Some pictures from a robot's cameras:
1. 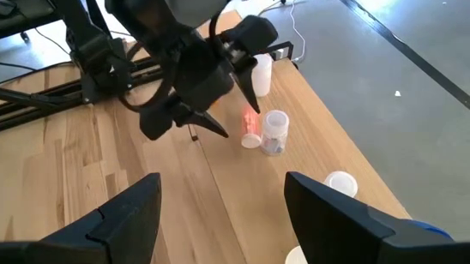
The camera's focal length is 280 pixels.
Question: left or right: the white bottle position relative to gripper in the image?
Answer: Right.

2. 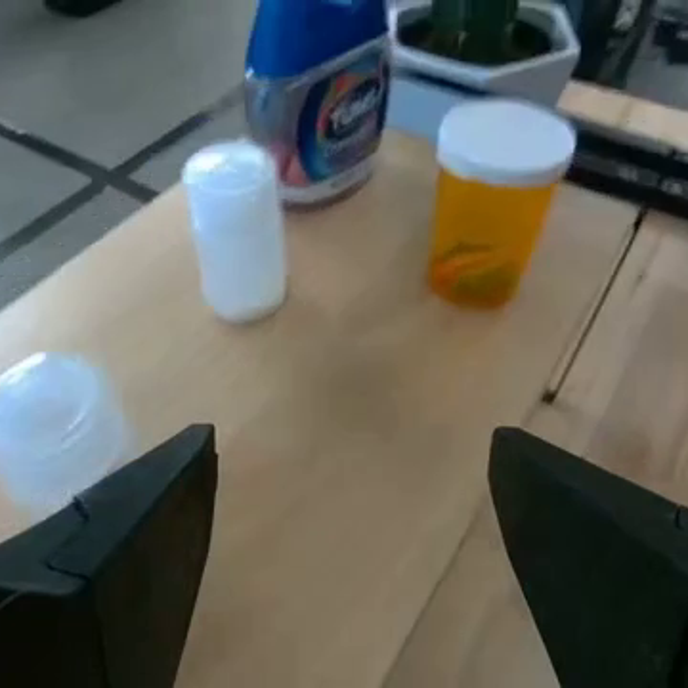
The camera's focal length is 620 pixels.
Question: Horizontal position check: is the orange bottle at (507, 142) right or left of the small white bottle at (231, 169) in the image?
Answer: Right.

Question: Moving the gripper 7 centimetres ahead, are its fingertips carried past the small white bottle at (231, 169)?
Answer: No.

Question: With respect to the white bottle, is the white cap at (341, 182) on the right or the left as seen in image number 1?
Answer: Right.

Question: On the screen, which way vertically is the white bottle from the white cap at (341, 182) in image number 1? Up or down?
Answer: Up.

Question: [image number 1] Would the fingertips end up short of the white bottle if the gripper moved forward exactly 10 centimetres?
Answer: Yes.

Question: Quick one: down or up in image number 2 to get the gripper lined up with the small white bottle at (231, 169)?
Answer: Up.

